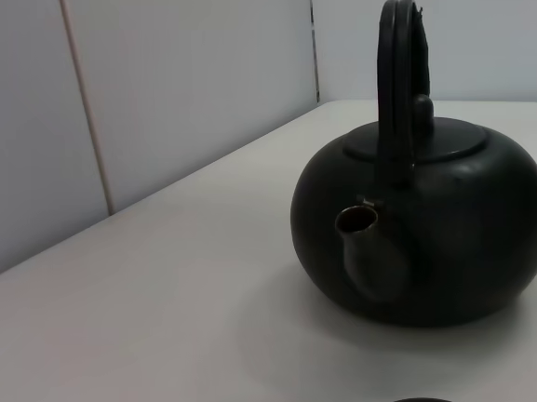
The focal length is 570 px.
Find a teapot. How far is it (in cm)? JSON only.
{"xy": [447, 240], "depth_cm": 24.0}
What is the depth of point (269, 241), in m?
0.388
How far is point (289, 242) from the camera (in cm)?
38.3
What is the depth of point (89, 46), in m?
0.429
